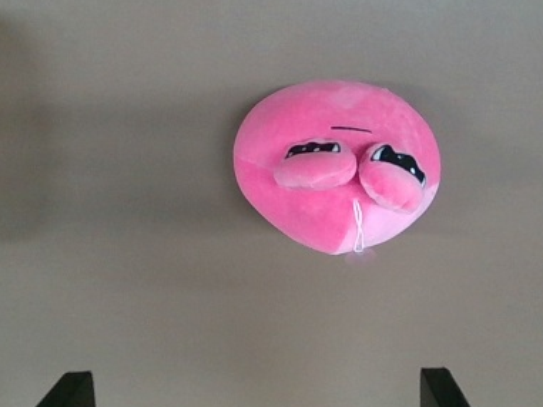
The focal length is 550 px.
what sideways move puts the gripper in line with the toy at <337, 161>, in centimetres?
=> right 4.4
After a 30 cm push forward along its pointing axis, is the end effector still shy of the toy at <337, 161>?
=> no
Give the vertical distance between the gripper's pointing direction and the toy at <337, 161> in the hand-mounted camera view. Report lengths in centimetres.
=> up 4.4
